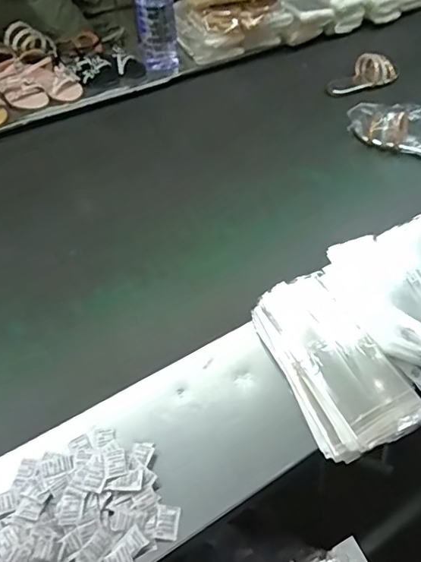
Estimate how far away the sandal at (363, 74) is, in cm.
136.9
